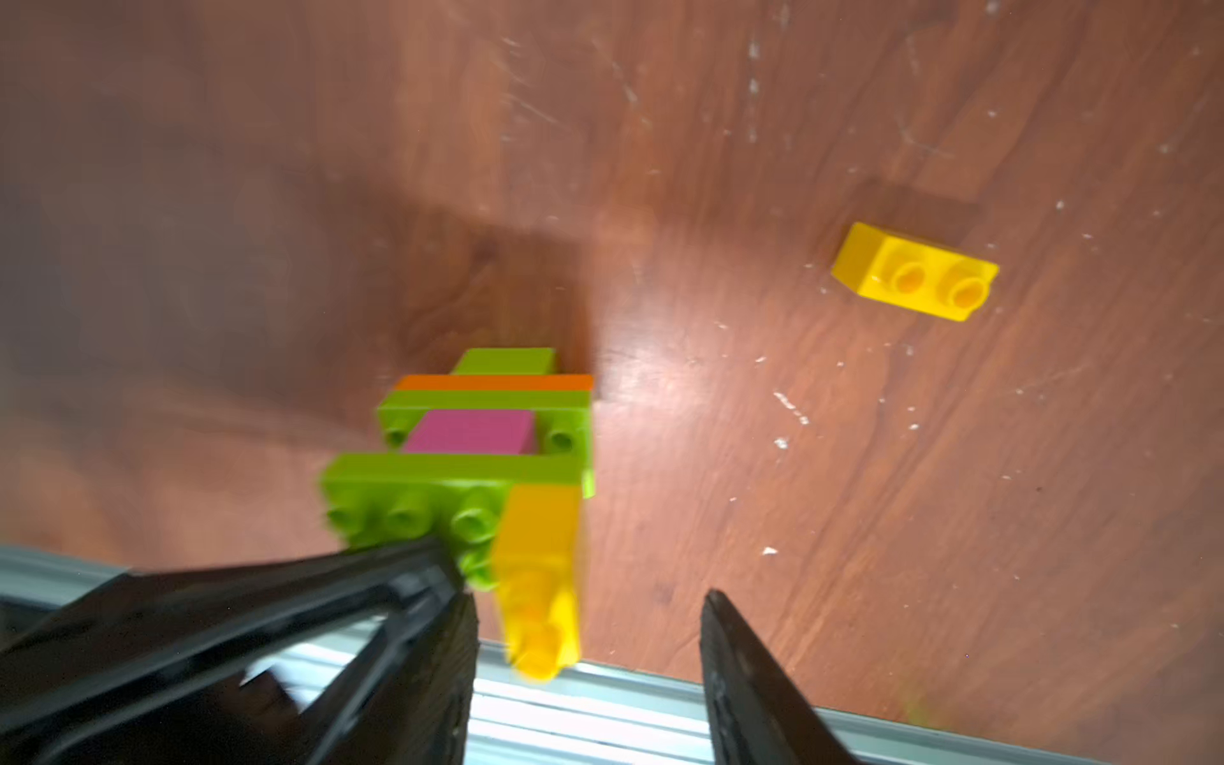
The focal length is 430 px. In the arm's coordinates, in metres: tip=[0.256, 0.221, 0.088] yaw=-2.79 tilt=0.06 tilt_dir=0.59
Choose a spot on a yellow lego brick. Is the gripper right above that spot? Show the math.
Yellow lego brick: at (911, 275)
Where the gripper would land: (606, 413)
Error right in the picture ≈ 0.083 m
Error up in the picture ≈ 0.058 m
Picture right, in the arm's axes = (cos(yaw), sin(yaw)) = (cos(-2.79), sin(-2.79)) = (-0.939, -0.344)
Picture up, in the arm's axes = (-sin(yaw), cos(yaw)) = (0.344, -0.939)
Move = error right · picture right + error up · picture up = 0.083 · (-0.939, -0.344) + 0.058 · (0.344, -0.939) = (-0.058, -0.083) m
New position = tip + move = (0.256, 0.221) + (-0.058, -0.083) = (0.198, 0.138) m
Distance to move = √((-0.058)² + (-0.083)²) = 0.101 m
Lined up (within 0.02 m)? 0.101 ≥ 0.02, so no
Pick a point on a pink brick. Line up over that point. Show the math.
Pink brick: at (452, 431)
Where the gripper would land: (606, 413)
Error right in the picture ≈ -0.038 m
Error up in the picture ≈ 0.026 m (measured parallel to the ground, though from here the point appears below the landing spot)
Picture right, in the arm's axes = (cos(yaw), sin(yaw)) = (cos(-2.79), sin(-2.79)) = (-0.939, -0.344)
Picture up, in the arm's axes = (-sin(yaw), cos(yaw)) = (0.344, -0.939)
Move = error right · picture right + error up · picture up = -0.038 · (-0.939, -0.344) + 0.026 · (0.344, -0.939) = (0.045, -0.011) m
New position = tip + move = (0.256, 0.221) + (0.045, -0.011) = (0.301, 0.210) m
Distance to move = √(0.045² + (-0.011)²) = 0.046 m
Lined up already (within 0.02 m)? 0.046 ≥ 0.02, so no
